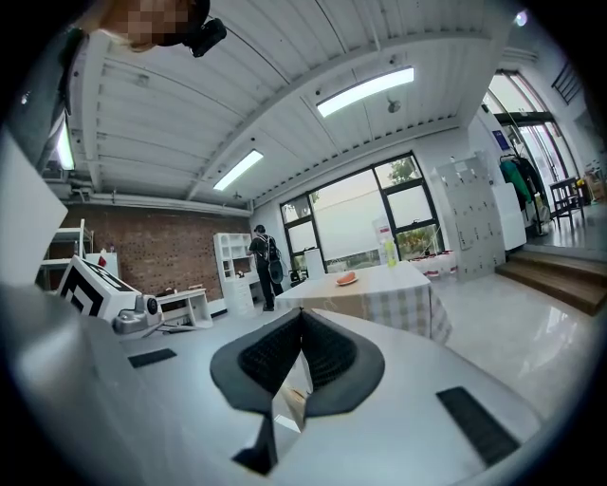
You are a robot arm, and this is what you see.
Looking at this photo, what's the depth of point [257, 146]? Use m.
Answer: 2.08
how far apart the table seen at [379, 285] and point [350, 221]
Use m.
Answer: 2.68
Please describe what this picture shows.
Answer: The picture is a wide-angle view from a gripper with dark jaws, looking into a bright room with a cloth-covered table, a brick wall, large windows and a person standing in the background.
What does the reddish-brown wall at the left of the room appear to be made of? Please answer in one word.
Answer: Brick
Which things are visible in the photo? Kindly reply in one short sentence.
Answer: A table with a checked cloth, a white shelf unit, large windows, ceiling lights, hanging clothes, steps and people are visible.
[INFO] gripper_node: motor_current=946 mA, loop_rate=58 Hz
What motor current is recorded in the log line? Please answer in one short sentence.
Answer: The recorded motor current is 946 mA.
the depth at the table seen at [379, 285]? Use m.
Answer: 0.60
